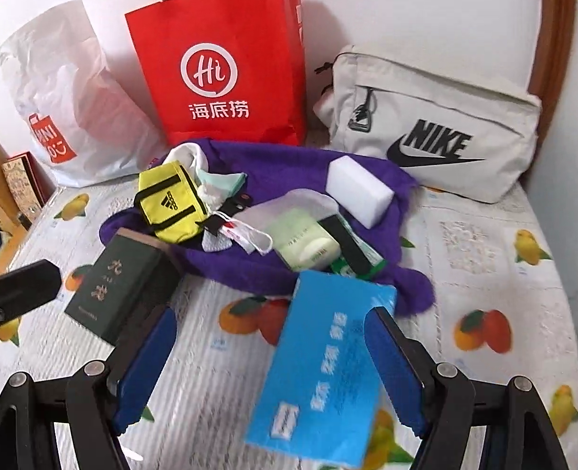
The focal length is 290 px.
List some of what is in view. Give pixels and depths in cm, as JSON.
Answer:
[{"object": "white sponge block", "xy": [359, 190], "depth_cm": 32.5}, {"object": "purple towel", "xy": [279, 167], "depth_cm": 42.3}, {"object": "dark green box", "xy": [120, 289], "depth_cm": 24.1}, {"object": "blue tissue pack", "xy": [321, 375], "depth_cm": 19.4}, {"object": "white plastic bag", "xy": [75, 100], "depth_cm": 29.7}, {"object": "grey Nike pouch", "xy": [434, 123], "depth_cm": 33.1}]

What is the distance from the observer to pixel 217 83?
356 millimetres

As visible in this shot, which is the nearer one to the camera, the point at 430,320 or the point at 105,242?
the point at 430,320

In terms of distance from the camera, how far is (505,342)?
0.241 metres

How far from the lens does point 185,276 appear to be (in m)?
0.321

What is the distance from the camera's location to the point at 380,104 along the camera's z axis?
351 millimetres

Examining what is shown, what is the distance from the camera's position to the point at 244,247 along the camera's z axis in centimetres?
32.4

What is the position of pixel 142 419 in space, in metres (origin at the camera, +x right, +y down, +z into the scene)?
(-0.140, 0.181, 0.215)

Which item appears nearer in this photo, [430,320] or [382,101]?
[430,320]

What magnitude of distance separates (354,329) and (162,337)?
158mm

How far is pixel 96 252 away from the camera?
0.350 m

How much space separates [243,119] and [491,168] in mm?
368

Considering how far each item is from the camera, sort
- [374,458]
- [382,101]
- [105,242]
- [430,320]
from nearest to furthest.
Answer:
[374,458], [430,320], [105,242], [382,101]

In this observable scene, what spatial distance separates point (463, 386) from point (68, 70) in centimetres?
49.0

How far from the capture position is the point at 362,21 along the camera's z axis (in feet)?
1.225

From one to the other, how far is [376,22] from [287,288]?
0.436 metres

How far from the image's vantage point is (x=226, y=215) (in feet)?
1.147

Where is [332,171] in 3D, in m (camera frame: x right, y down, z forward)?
(0.053, -0.077, 0.348)
